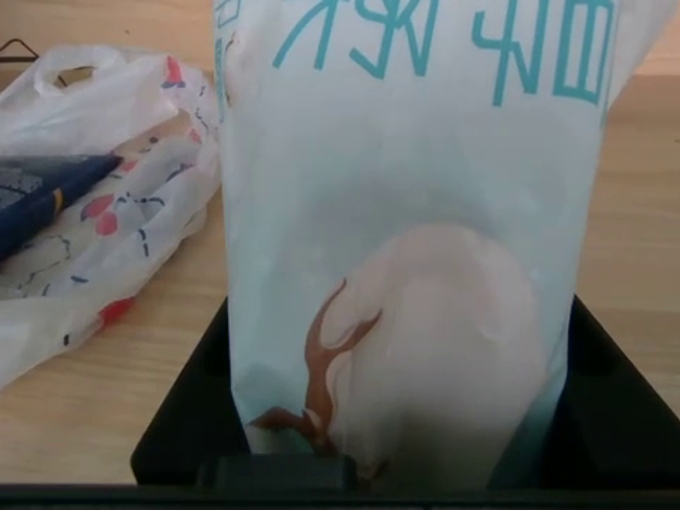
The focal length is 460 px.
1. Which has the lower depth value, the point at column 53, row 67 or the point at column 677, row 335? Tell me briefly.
The point at column 677, row 335 is the nearer one.
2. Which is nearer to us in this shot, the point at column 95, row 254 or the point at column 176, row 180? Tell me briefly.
The point at column 95, row 254, by the look of it.
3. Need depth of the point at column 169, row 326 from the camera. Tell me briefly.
Its depth is about 0.249 metres.
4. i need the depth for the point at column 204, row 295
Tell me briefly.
Somewhere near 0.270 metres.
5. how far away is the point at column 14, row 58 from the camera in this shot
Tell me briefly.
Roughly 0.500 metres from the viewpoint.
